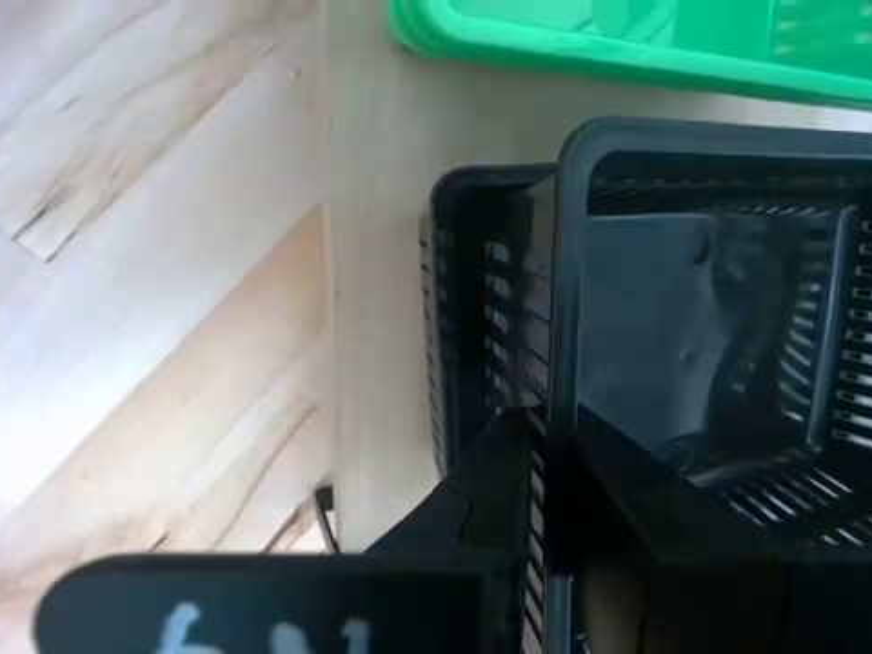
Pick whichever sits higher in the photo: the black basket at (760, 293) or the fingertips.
The black basket at (760, 293) is higher in the photo.
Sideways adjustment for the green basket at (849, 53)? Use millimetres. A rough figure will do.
103mm right, roughly.
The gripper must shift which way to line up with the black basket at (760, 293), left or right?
Going by the photo, right.
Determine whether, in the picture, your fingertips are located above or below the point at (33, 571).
In the picture, the fingertips are above the point at (33, 571).
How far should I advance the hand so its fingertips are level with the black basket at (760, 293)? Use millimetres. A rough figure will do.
About 95mm.
